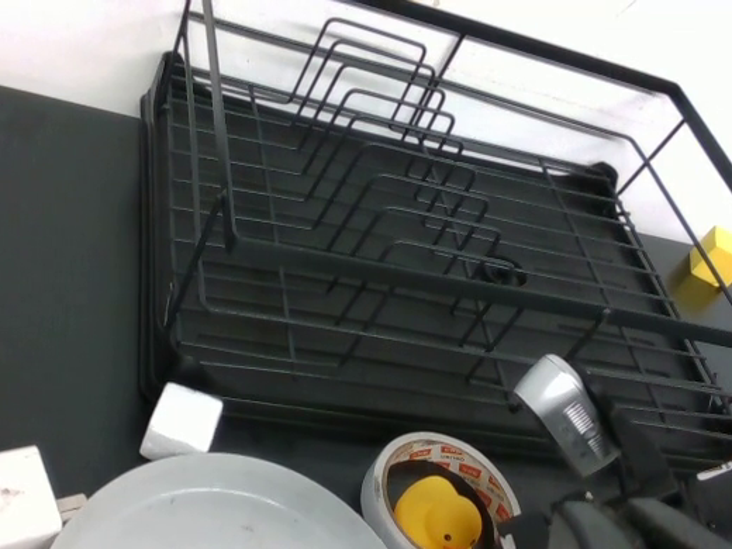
The yellow duck at 438,520 width, in cm? Answer: Something like 5.0 cm.
For my depth test, please say which of the rack at 361,172 and the yellow duck at 438,520 is the farther object. Answer: The rack, it's more distant.
